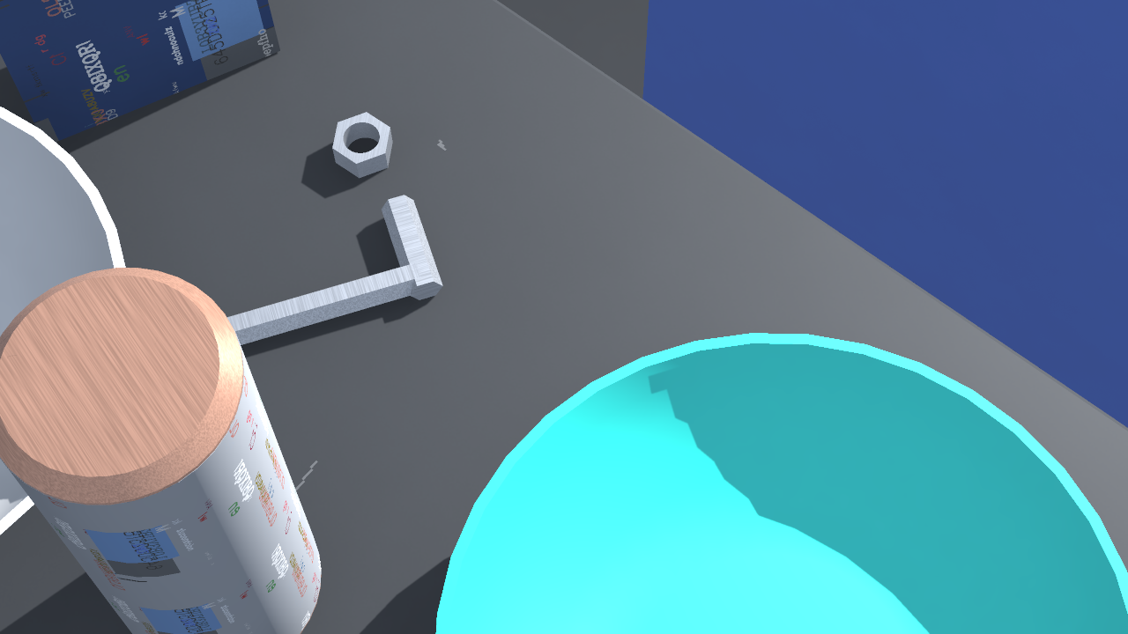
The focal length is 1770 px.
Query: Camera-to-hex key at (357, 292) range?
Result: approximately 0.507 m
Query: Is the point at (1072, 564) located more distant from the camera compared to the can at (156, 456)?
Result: yes
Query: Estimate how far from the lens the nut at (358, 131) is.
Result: approximately 0.537 m
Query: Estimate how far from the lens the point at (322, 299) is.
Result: approximately 0.506 m
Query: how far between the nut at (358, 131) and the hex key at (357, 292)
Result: approximately 0.058 m
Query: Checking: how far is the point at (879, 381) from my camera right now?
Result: approximately 0.470 m
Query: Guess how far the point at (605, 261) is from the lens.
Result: approximately 0.521 m
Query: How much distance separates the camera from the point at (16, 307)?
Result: approximately 0.509 m
